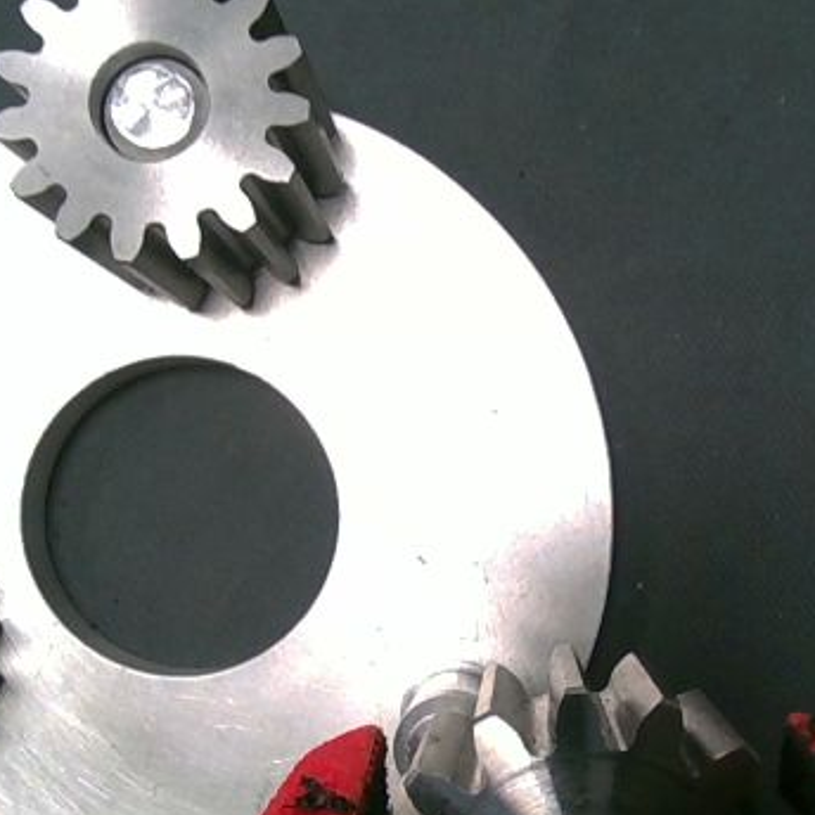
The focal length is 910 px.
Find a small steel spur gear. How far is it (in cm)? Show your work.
Location: (169, 131)
Edge pixels: (21, 197), (307, 66)
Size in pixels = sqrt((307 - 21)^2 + (197 - 66)^2) = 315 px
Actual size ≈ 4.1 cm
Depth = focal length * actual size / size in pixels = 910 * 4.1 / 315 = 11.8 cm
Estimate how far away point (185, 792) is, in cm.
14.5
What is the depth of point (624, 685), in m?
0.096
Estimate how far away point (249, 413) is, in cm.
15.1
